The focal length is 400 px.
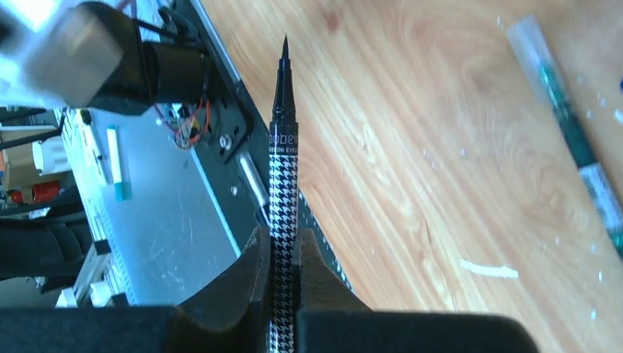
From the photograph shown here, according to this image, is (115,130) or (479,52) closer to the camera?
(479,52)

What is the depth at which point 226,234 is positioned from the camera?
1.446 feet

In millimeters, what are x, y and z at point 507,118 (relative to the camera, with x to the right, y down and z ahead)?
(111, -33, 226)

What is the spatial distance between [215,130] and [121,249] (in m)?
0.399

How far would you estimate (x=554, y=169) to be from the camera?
0.212m

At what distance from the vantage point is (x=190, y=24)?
435 mm

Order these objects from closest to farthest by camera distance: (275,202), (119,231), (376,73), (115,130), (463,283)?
(275,202) → (463,283) → (376,73) → (115,130) → (119,231)

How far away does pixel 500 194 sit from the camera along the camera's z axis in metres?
0.233

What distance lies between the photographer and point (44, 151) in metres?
3.288

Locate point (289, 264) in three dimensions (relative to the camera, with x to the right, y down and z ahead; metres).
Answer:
(-0.006, 0.024, 0.105)

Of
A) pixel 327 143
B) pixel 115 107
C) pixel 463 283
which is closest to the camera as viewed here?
pixel 463 283

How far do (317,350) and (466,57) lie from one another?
0.241m

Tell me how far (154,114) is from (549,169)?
0.476 metres

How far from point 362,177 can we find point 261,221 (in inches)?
5.11

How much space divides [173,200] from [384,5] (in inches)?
14.67

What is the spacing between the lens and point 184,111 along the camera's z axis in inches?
18.06

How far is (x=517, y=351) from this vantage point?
0.103 ft

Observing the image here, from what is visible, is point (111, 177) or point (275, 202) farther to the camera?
point (111, 177)

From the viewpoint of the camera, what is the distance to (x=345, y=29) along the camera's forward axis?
298 mm

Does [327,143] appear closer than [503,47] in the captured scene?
No

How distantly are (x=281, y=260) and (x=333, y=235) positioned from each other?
0.738 feet

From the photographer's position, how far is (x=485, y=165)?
0.778 feet

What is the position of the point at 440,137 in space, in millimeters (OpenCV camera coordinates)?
(82, -25, 255)
